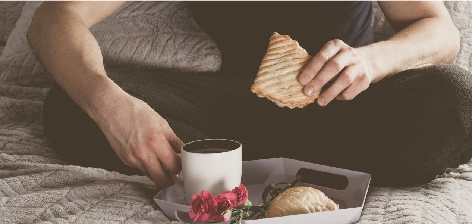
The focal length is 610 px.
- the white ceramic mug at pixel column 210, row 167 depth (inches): 34.6
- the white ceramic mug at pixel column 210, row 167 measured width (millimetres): 83
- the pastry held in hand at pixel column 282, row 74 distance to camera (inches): 37.7
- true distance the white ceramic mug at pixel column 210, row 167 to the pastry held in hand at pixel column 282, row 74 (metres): 0.195
